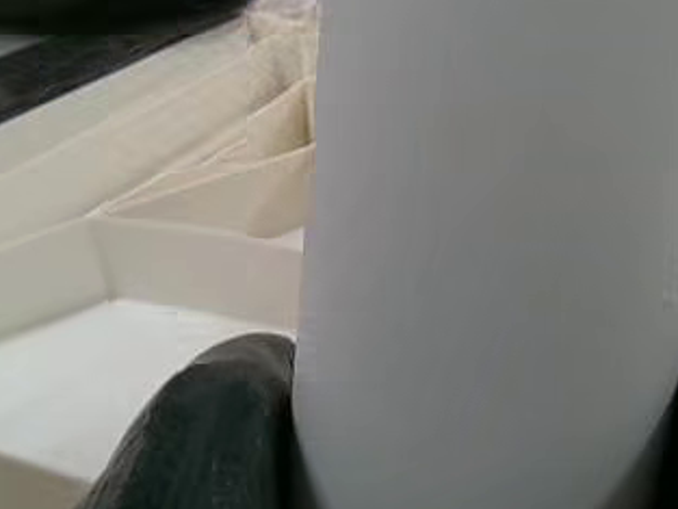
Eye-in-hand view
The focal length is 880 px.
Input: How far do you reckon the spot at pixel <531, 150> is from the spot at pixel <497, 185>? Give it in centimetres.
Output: 0.3 centimetres.
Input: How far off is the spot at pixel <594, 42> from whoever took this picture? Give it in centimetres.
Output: 6.0 centimetres.
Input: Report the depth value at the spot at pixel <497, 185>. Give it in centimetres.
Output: 6.3 centimetres.
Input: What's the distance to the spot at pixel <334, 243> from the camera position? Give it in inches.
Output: 2.7 inches.
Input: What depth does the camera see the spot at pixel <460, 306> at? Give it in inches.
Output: 2.6 inches.
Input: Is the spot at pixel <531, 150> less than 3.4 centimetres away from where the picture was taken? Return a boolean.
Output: False
